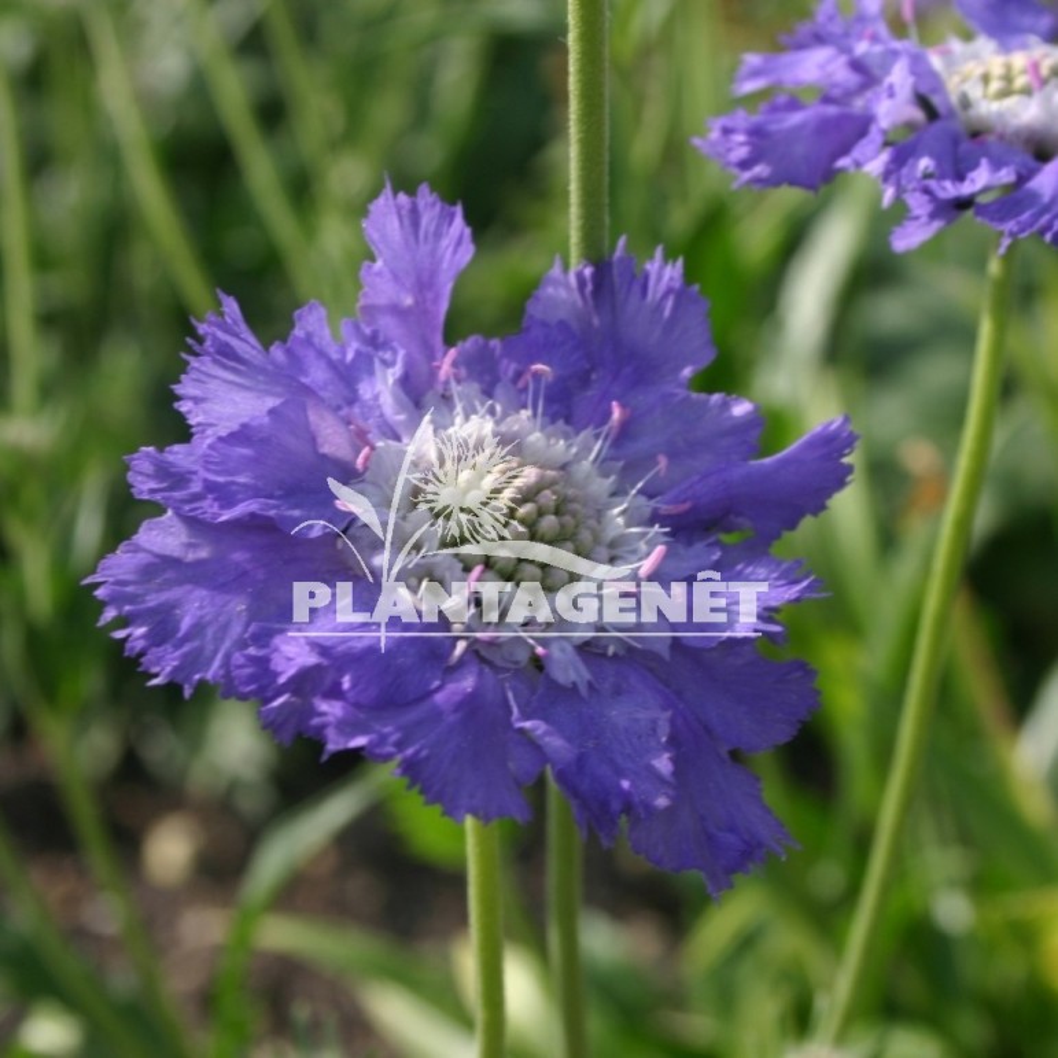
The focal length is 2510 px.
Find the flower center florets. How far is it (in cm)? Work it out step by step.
Location: (527, 497)
Edge pixels: (417, 461), (656, 533)
Size in pixels = √((656 - 417)² + (533 - 461)²) = 250 px
Actual size ≈ 2.4 cm
Distance = focal length · actual size / size in pixels = 2510 · 2.4 / 250 = 24.1 cm
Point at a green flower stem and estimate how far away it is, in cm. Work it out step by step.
Location: (929, 644)
Edge pixels: (830, 1044), (1006, 260)
Size in pixels = √((1006 - 830)² + (1044 - 260)²) = 804 px
Actual size ≈ 8.6 cm
Distance = focal length · actual size / size in pixels = 2510 · 8.6 / 804 = 26.8 cm
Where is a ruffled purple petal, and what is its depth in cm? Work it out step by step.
Location: (205, 593)
Edge pixels: (100, 623), (339, 555)
Size in pixels = √((339 - 100)² + (623 - 555)²) = 248 px
Actual size ≈ 2.2 cm
Distance = focal length · actual size / size in pixels = 2510 · 2.2 / 248 = 22.3 cm
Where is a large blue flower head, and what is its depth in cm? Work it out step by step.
Location: (493, 518)
Edge pixels: (180, 408), (811, 677)
Size in pixels = √((811 - 180)² + (677 - 408)²) = 686 px
Actual size ≈ 6.4 cm
Distance = focal length · actual size / size in pixels = 2510 · 6.4 / 686 = 23.4 cm
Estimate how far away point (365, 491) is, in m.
0.24
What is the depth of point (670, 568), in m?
0.24
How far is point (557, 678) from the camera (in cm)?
22.8
